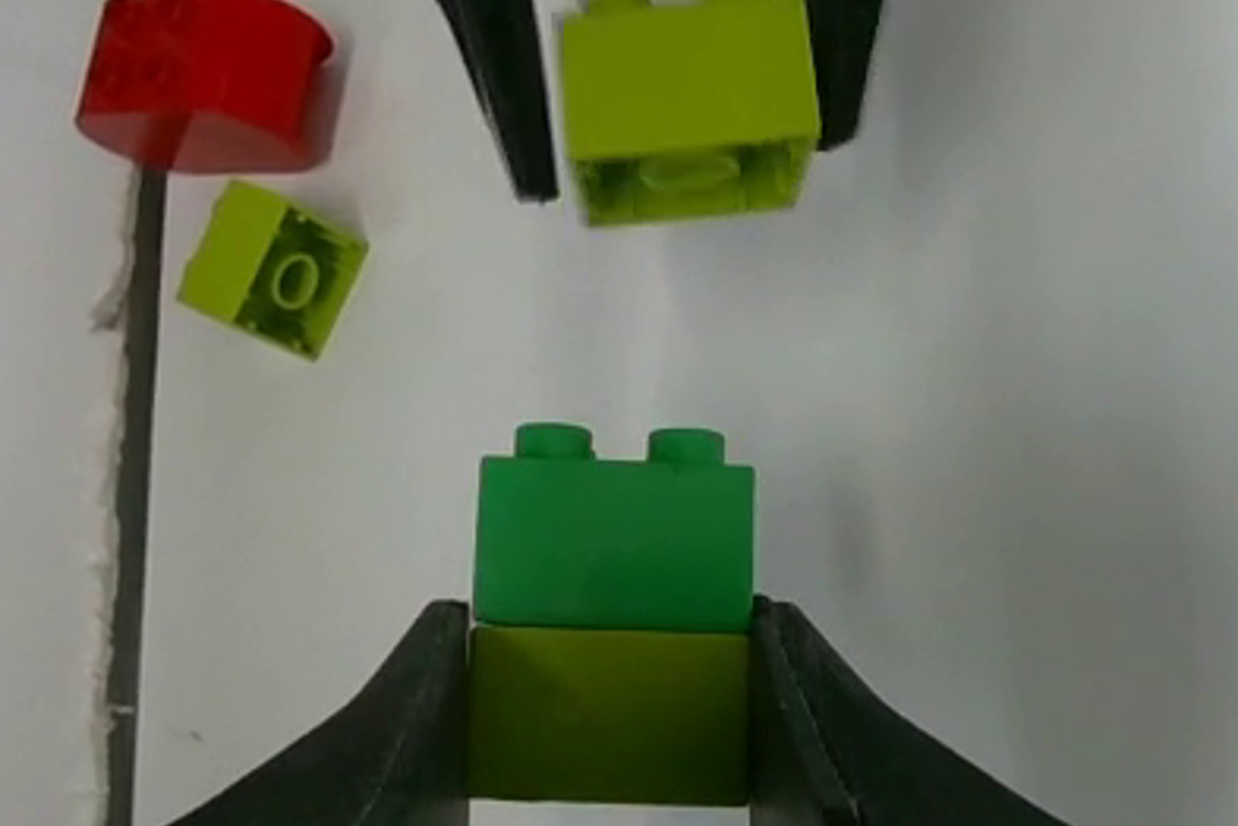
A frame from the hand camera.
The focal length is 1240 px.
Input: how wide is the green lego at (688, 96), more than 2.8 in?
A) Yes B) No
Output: B
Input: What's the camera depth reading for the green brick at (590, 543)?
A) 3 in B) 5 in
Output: B
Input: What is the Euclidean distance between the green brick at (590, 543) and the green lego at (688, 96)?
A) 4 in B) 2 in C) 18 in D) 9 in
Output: B
